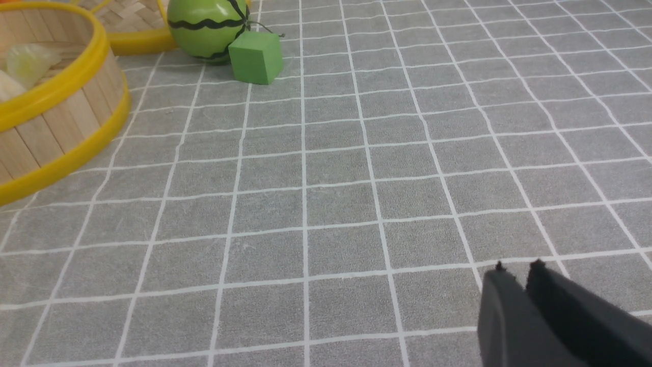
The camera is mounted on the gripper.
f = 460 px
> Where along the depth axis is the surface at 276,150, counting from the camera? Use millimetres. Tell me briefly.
The z-distance from the camera to the surface at 276,150 is 357mm.
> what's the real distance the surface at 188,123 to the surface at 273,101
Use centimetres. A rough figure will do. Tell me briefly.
The real-world distance between the surface at 188,123 and the surface at 273,101 is approximately 7cm.
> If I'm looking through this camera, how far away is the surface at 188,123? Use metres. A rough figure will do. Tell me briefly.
The estimated depth of the surface at 188,123 from the camera is 0.39m.
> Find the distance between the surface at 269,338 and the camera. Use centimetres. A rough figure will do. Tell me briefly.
The surface at 269,338 lies at roughly 24cm from the camera.
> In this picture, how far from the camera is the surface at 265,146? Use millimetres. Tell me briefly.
The surface at 265,146 sits 361mm from the camera.
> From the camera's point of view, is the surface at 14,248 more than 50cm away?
No
